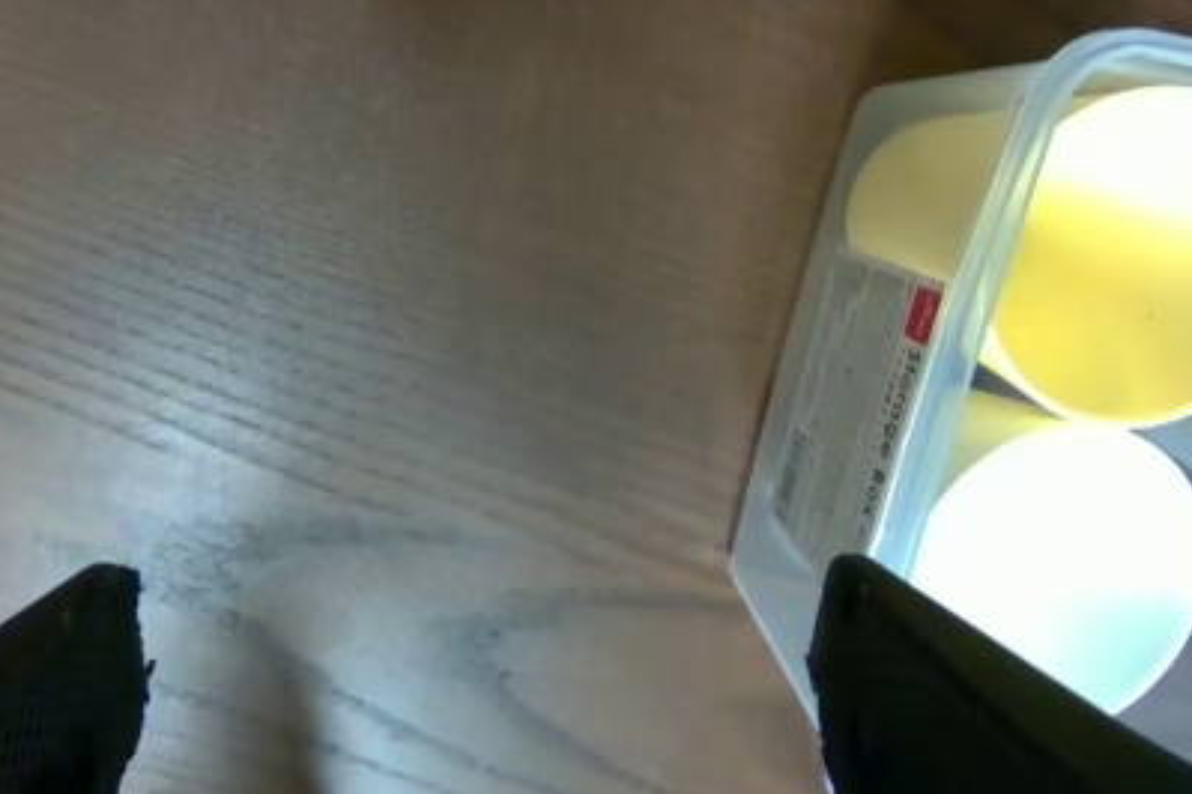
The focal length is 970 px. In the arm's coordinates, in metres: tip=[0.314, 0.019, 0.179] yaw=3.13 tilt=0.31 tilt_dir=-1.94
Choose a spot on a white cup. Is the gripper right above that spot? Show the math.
White cup: at (1065, 532)
Spot straight below the gripper: (380, 277)
Offset right in the image ~ 0.153 m
Offset up in the image ~ -0.045 m
Image right, in the arm's axes = (cos(yaw), sin(yaw)) = (cos(3.13), sin(3.13)) = (-1.000, 0.012)
Image up, in the arm's axes = (-sin(yaw), cos(yaw)) = (-0.012, -1.000)
Move = offset right * image right + offset up * image up = 0.153 * (-1.000, 0.012) + (-0.045) * (-0.012, -1.000) = (-0.152, 0.047) m
Goal = tip + move = (0.314, 0.019) + (-0.152, 0.047) = (0.162, 0.066) m
Length of the move = sqrt((-0.152)**2 + 0.047**2) = 0.159 m
Lined up (within 0.02 m)? 0.159 >= 0.02, so no
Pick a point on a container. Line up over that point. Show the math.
Container: at (885, 323)
Spot straight below the gripper: (380, 277)
Offset right in the image ~ 0.119 m
Offset up in the image ~ -0.002 m
Image right, in the arm's axes = (cos(yaw), sin(yaw)) = (cos(3.13), sin(3.13)) = (-1.000, 0.012)
Image up, in the arm's axes = (-sin(yaw), cos(yaw)) = (-0.012, -1.000)
Move = offset right * image right + offset up * image up = 0.119 * (-1.000, 0.012) + (-0.002) * (-0.012, -1.000) = (-0.119, 0.003) m
Goal = tip + move = (0.314, 0.019) + (-0.119, 0.003) = (0.195, 0.022) m
Length of the move = sqrt((-0.119)**2 + 0.003**2) = 0.119 m
Lined up before moving (within 0.02 m)? 0.119 >= 0.02, so no
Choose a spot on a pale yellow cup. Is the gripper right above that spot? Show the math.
Pale yellow cup: at (1163, 255)
Spot straight below the gripper: (380, 277)
Offset right in the image ~ 0.186 m
Offset up in the image ~ 0.016 m
Image right, in the arm's axes = (cos(yaw), sin(yaw)) = (cos(3.13), sin(3.13)) = (-1.000, 0.012)
Image up, in the arm's axes = (-sin(yaw), cos(yaw)) = (-0.012, -1.000)
Move = offset right * image right + offset up * image up = 0.186 * (-1.000, 0.012) + 0.016 * (-0.012, -1.000) = (-0.186, -0.014) m
Goal = tip + move = (0.314, 0.019) + (-0.186, -0.014) = (0.128, 0.005) m
Length of the move = sqrt((-0.186)**2 + (-0.014)**2) = 0.187 m
Lined up (within 0.02 m)? 0.187 >= 0.02, so no
